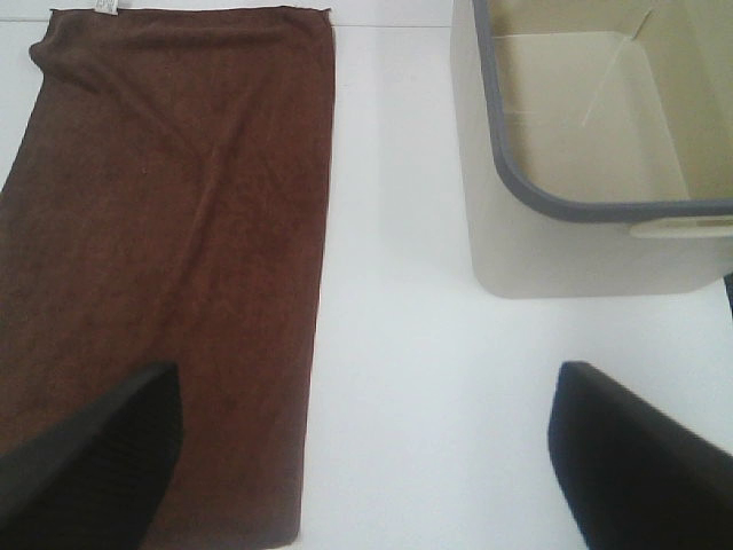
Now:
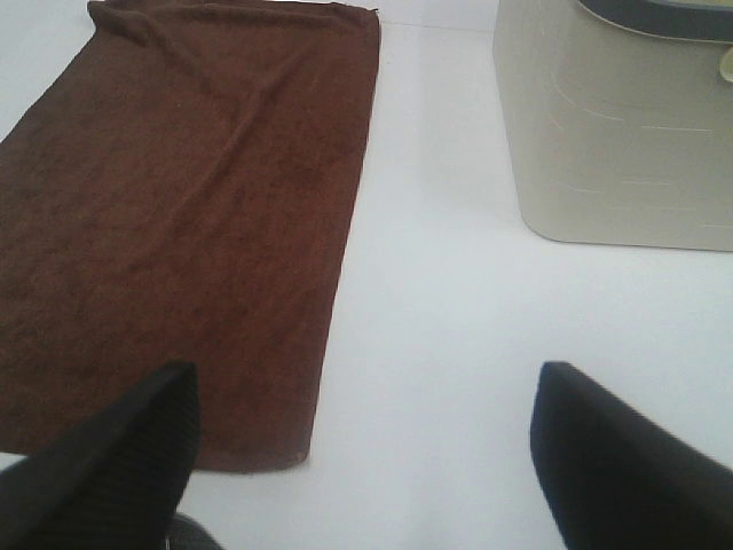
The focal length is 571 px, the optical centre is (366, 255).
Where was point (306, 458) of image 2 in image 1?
[298, 535]
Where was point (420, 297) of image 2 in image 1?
[384, 372]
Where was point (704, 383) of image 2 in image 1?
hidden
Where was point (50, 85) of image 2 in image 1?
[16, 154]
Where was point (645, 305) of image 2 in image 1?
hidden
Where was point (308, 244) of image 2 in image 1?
[282, 324]
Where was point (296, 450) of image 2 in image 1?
[289, 528]
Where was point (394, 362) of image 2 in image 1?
[364, 441]
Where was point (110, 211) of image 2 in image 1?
[101, 307]
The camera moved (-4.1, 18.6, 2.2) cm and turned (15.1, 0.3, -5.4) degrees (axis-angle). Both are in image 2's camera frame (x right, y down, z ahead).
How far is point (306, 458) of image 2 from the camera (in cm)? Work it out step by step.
Same point in image 1: (298, 535)
Lens distortion: small
With the camera's turn undone = (298, 535) rotated by (-15.1, -0.3, 5.4) degrees = (243, 745)
Shift in y = 745 - 458 = 287 px
Pixels from centre = 745 - 255 = 490 px
Depth = (focal length * move down - pixels from centre * move ahead) / shift = (571 * 18.6 - 490 * 2.2) / 287 = (10620.6 - 1078) / 287 = 9542.6 / 287 = 33.2 cm
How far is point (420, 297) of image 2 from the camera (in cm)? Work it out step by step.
Same point in image 1: (384, 372)
Lens distortion: small
With the camera's turn undone = (384, 372) rotated by (-15.1, -0.3, 5.4) degrees = (363, 543)
Shift in y = 543 - 297 = 246 px
Pixels from centre = 543 - 255 = 288 px
Depth = (focal length * move down - pixels from centre * move ahead) / shift = (571 * 18.6 - 288 * 2.2) / 246 = (10620.6 - 633.6) / 246 = 9987 / 246 = 40.6 cm
